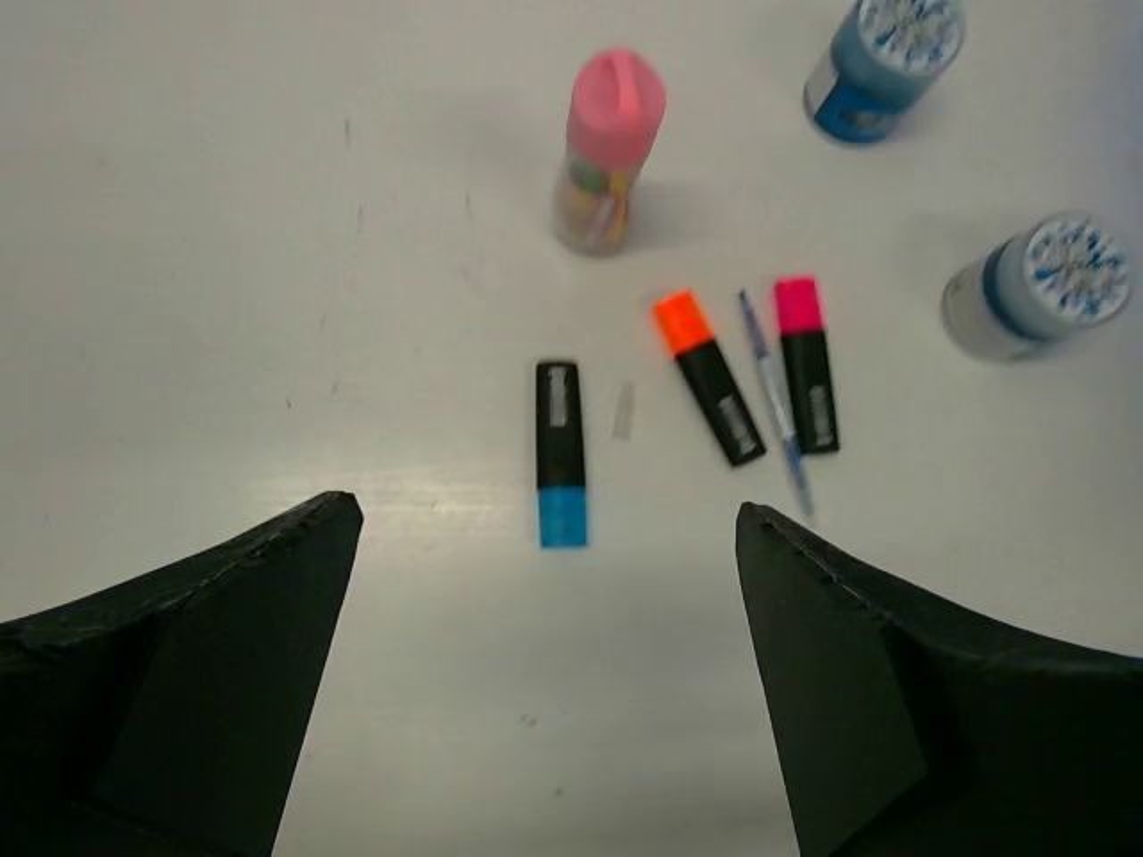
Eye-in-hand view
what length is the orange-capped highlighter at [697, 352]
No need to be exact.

0.10 m

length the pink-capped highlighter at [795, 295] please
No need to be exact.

0.11 m

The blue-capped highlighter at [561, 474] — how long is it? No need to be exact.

0.11 m

